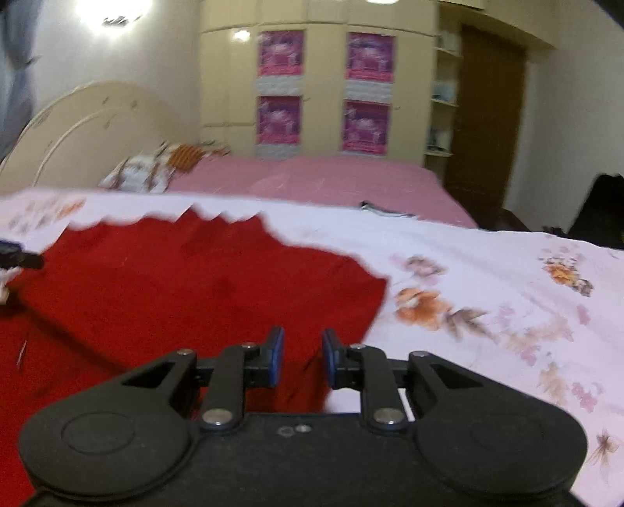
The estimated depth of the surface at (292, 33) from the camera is 1.85 metres.
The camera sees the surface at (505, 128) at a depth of 2.40 metres.
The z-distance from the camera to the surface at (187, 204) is 0.43 metres.
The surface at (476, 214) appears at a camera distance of 2.75 metres.
